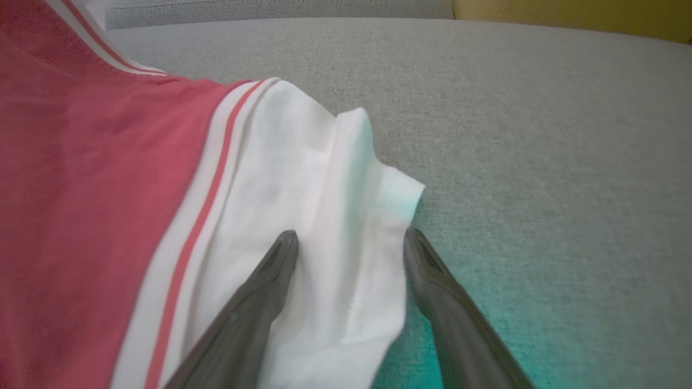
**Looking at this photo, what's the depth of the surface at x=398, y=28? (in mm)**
About 209 mm.

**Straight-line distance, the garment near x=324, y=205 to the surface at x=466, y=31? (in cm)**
About 20.7 cm.

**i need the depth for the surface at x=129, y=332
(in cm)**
About 8.0 cm.

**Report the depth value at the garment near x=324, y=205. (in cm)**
About 9.9 cm.

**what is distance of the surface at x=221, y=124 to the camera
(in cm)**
About 11.7 cm.

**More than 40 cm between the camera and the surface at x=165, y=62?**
No.

